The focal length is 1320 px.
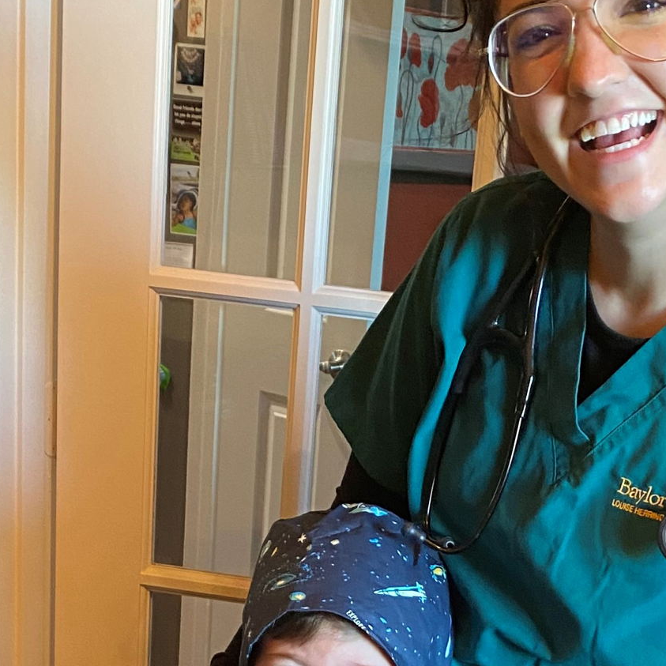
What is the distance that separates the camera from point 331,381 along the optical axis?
149 centimetres

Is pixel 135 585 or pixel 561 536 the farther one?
pixel 135 585

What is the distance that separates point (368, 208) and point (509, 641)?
61 centimetres

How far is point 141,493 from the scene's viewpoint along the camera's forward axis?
1.57 metres

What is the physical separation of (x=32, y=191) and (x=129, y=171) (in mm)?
109

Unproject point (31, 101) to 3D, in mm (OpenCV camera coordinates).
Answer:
(-324, -245, 1503)

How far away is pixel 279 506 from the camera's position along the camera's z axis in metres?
1.56

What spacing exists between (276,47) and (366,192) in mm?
183

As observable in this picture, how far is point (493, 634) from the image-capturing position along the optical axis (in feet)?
3.48

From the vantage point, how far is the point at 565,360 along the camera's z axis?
3.43 feet

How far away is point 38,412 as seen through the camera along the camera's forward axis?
1563 millimetres

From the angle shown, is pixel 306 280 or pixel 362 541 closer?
pixel 362 541

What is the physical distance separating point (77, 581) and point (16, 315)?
0.33 meters

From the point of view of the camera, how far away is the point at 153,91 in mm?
1509

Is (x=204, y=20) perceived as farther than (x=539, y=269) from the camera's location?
Yes

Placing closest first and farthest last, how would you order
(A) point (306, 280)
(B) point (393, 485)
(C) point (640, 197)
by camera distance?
(C) point (640, 197) → (B) point (393, 485) → (A) point (306, 280)

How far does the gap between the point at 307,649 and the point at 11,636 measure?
73cm

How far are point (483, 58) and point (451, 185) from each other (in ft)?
1.27

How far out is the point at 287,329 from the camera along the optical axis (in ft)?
5.00

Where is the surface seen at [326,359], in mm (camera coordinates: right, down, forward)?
(-6, 31, 1509)

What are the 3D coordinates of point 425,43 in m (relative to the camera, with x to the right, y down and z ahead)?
(0.10, -0.31, 1.48)

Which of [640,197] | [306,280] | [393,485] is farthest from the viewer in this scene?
[306,280]

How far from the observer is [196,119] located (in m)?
1.54
